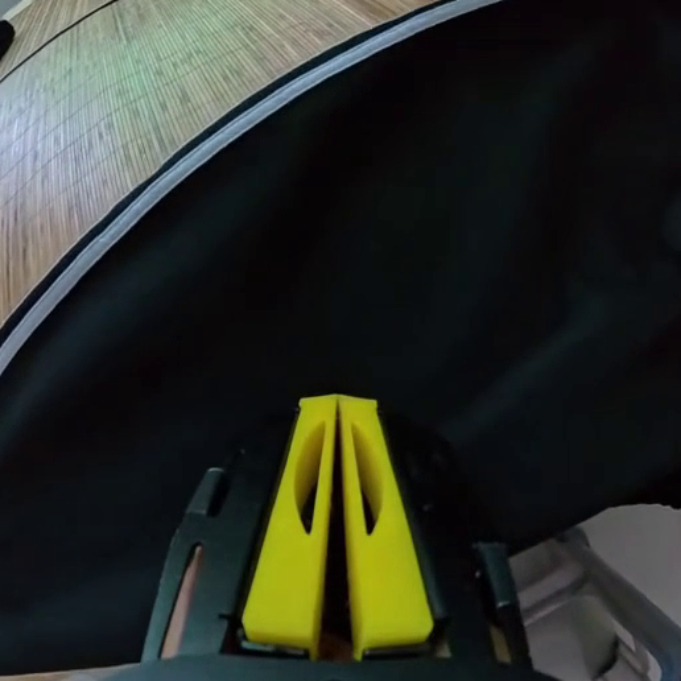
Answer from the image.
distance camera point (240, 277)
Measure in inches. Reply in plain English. About 9.8 in from the camera.
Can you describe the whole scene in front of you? A large black cloth with a pale grey stripe along its curved edge fills most of the view, spread over a tan, bamboo-like mat. Your gripper's two yellow fingers point into the scene from the bottom, with their tips together. A greyish-white object with bar-like parts is partly visible at the lower right.
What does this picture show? A yellow-fingered gripper is held over a large piece of black fabric with a light grey stripe, lying on a slatted mat.
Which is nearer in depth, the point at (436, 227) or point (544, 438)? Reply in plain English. Looks like point (544, 438).
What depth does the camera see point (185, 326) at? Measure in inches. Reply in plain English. Its depth is about 9.6 in.
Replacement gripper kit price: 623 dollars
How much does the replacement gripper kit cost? The replacement gripper kit costs 623 dollars.
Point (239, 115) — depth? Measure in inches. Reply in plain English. 10.4 in from the camera.
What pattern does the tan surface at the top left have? Thin, closely spaced slats
